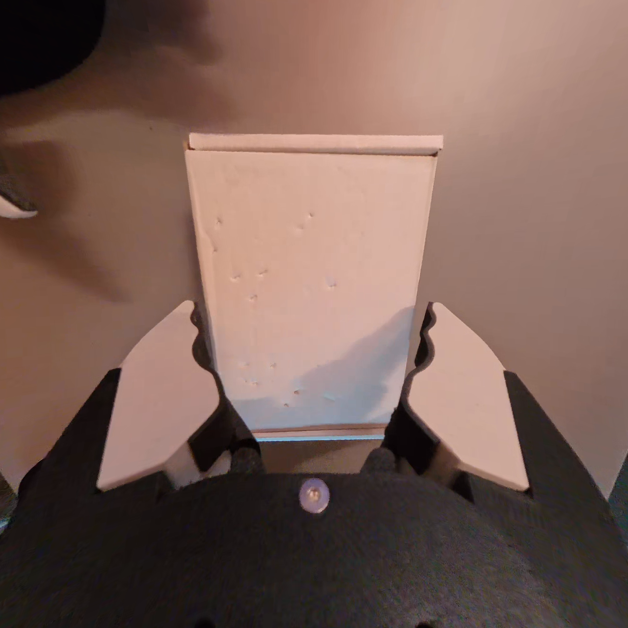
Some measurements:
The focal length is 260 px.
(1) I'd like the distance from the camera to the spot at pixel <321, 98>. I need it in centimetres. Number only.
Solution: 14.5
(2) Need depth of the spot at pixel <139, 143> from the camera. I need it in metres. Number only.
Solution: 0.148
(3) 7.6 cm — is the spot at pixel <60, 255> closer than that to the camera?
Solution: no
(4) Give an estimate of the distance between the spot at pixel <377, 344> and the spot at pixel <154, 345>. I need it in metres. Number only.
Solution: 0.102
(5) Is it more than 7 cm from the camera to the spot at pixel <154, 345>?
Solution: yes
